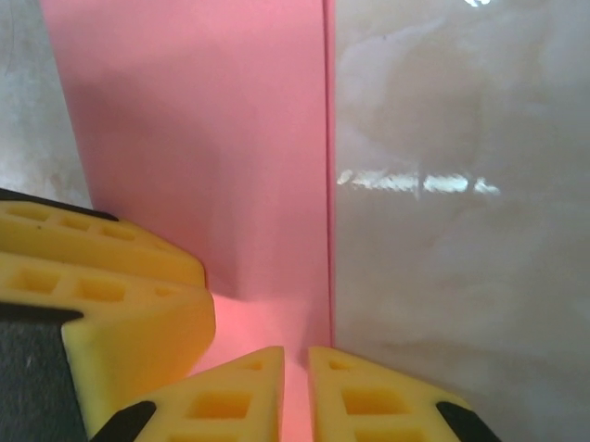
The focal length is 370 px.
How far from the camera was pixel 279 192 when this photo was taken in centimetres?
9.6

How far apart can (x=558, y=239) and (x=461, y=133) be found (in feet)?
0.084

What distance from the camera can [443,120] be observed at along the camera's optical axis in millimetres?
71

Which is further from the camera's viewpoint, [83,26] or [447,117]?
[83,26]

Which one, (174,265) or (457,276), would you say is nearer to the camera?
(457,276)

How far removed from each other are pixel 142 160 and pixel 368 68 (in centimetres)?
7.9

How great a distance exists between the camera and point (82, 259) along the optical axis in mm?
95

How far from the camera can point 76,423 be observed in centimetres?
7.1

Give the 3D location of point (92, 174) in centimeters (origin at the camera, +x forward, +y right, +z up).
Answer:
(13.6, -7.6, 1.7)

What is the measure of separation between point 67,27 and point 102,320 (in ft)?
0.339

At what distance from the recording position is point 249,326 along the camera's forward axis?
0.354ft

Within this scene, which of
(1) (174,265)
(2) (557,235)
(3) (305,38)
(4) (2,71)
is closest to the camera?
(2) (557,235)

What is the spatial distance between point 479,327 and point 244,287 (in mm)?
62

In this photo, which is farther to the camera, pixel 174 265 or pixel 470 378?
pixel 174 265

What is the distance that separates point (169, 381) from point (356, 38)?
0.299 ft

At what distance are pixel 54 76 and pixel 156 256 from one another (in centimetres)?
10.0

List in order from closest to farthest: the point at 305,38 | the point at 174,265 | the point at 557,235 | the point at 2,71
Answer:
1. the point at 557,235
2. the point at 305,38
3. the point at 174,265
4. the point at 2,71

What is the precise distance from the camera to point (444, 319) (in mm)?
76

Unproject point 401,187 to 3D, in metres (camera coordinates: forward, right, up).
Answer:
(0.078, 0.023, 0.007)

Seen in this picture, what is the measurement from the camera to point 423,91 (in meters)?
0.073

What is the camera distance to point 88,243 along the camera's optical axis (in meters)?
0.095

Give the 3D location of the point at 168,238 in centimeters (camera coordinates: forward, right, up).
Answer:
(12.1, -4.2, -0.6)

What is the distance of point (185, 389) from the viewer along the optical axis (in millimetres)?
68
